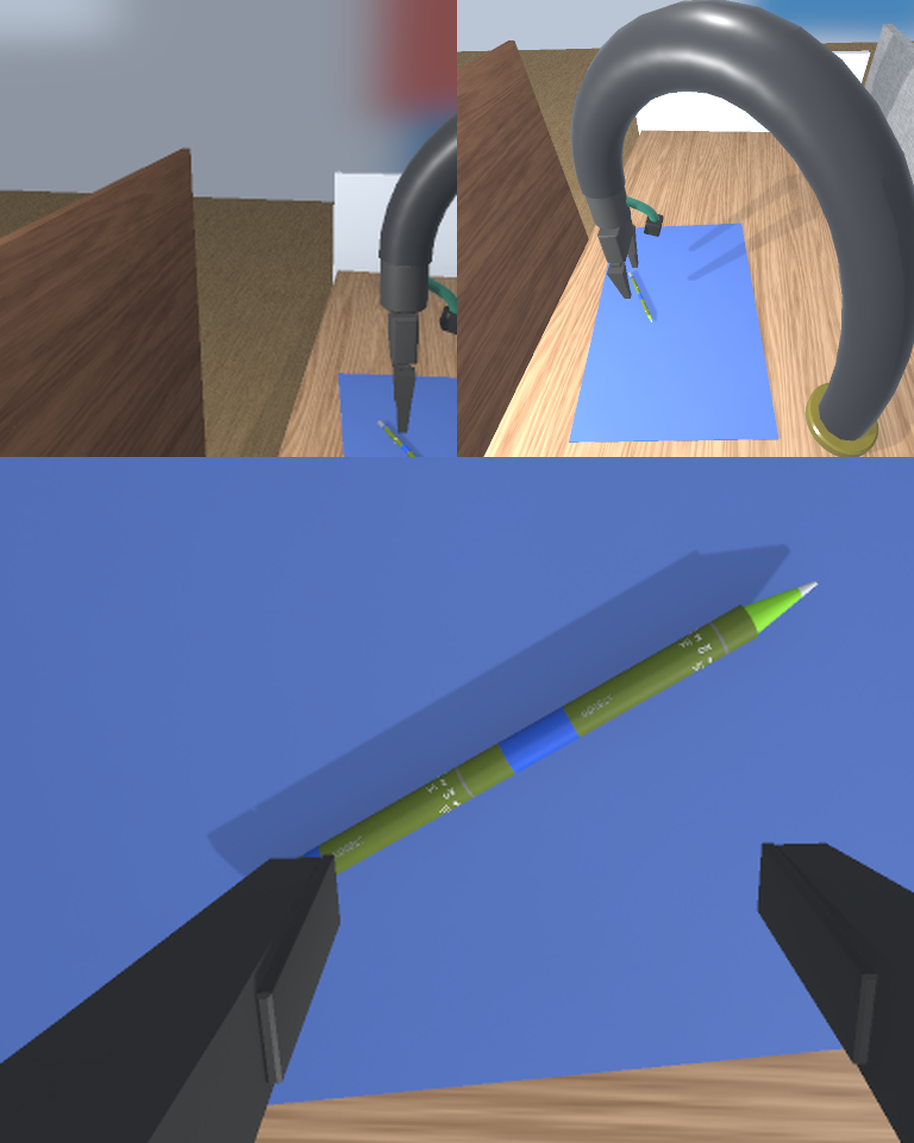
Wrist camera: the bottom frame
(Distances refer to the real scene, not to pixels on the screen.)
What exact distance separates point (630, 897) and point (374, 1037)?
6.4 cm

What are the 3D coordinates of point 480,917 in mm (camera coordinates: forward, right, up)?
(186, 5, -25)

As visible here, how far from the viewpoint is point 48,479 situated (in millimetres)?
161

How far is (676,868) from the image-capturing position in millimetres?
182

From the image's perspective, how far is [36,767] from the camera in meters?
0.179

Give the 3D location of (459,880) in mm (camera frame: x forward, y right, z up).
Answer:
(184, 1, -17)

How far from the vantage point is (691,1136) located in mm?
205

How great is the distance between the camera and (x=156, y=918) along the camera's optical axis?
188 millimetres

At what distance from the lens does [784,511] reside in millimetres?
158

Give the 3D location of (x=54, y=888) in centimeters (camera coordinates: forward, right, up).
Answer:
(18.7, -8.2, -1.8)

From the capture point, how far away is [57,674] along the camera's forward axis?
173mm

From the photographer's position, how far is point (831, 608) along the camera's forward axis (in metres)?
0.164

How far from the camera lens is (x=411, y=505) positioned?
16.1 centimetres
